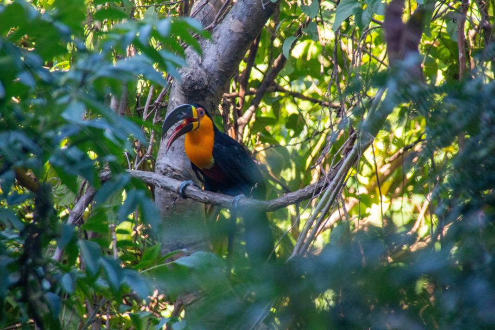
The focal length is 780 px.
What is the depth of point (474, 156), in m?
0.880
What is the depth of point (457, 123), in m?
0.878
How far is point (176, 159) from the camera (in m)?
1.807
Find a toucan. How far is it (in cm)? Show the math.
Position in the image: (223, 171)
Edge pixels: (181, 104), (273, 256)
Span in pixels = sqrt((273 - 181)**2 + (256 - 104)**2) = 178 px
Physical span ~ 43.0 cm
Depth = focal length * physical span / span in pixels = 780 * 43.0 / 178 = 188.4 cm
